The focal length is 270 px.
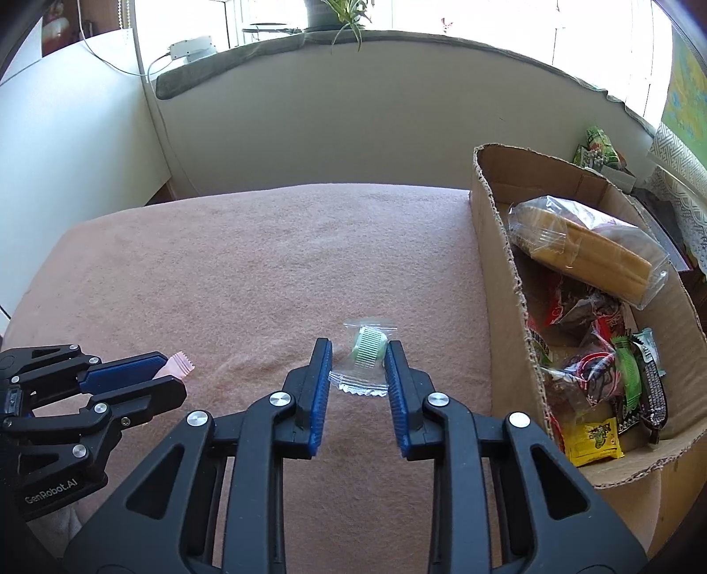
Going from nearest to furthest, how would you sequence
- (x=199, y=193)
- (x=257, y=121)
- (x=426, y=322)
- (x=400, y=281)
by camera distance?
(x=426, y=322), (x=400, y=281), (x=257, y=121), (x=199, y=193)

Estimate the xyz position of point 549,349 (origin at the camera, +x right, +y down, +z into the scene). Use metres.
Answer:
(0.113, 0.041, 0.125)

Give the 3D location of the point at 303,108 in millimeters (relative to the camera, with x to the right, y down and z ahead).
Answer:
(-116, -385, 522)

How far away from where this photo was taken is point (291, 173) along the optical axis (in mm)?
649

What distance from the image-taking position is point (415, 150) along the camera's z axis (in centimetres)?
59.5

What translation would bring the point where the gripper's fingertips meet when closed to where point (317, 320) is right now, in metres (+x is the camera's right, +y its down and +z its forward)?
(-0.024, -0.011, 0.038)

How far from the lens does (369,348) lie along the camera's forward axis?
11.3cm

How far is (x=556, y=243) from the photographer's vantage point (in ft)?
0.39

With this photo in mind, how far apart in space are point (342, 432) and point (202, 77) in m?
0.74

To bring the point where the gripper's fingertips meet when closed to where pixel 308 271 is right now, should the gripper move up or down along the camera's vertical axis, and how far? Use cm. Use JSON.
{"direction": "up", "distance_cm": 4.2}

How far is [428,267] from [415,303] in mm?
34

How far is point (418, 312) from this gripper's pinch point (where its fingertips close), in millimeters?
57

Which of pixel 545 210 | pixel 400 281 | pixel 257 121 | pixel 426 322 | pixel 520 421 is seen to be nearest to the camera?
pixel 520 421

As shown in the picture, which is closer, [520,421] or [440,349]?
[520,421]

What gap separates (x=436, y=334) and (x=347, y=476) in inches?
3.75

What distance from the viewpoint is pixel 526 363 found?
80mm

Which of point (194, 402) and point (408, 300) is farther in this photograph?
point (408, 300)

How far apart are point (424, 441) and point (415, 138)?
64.1 cm

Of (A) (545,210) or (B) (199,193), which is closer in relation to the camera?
(A) (545,210)

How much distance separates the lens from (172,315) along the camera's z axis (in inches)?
6.78

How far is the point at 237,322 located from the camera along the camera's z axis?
0.17m

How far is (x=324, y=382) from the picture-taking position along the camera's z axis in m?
0.09

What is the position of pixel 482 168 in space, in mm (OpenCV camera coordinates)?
(121, -104, 222)

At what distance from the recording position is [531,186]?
22.1 centimetres

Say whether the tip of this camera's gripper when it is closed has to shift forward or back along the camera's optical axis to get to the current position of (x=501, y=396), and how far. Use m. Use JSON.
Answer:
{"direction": "back", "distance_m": 0.021}

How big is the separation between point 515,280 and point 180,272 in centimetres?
24.1

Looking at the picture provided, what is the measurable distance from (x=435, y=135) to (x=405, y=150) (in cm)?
8.2
